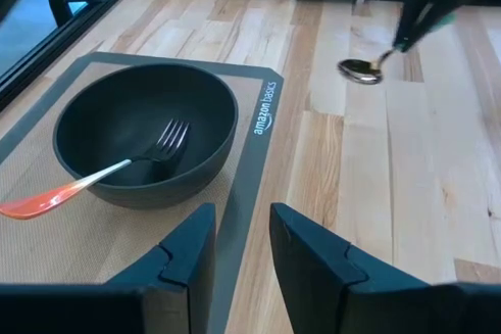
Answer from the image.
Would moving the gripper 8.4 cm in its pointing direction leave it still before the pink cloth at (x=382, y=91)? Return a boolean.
Pink cloth not found

